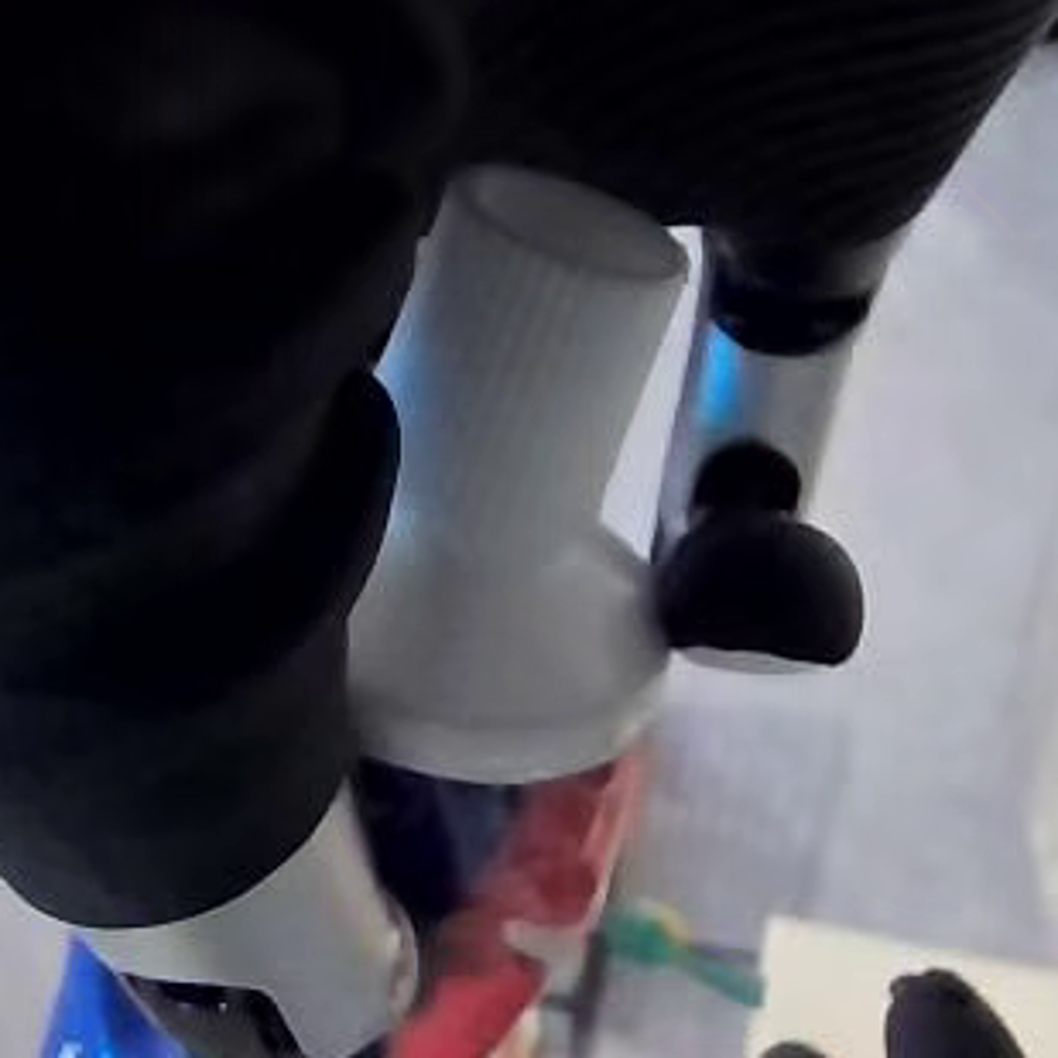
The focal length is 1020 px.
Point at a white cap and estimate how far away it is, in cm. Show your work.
Location: (505, 655)
Opposite edges: (493, 783), (559, 184)
Span in pixels = sqrt((559 - 493)^2 + (783 - 184)^2) = 603 px
True span: about 5.3 cm
Depth = focal length * true span / span in pixels = 1020 * 5.3 / 603 = 9.0 cm
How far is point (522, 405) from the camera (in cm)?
8.6
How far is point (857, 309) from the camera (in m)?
0.110
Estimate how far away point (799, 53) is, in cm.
6.4
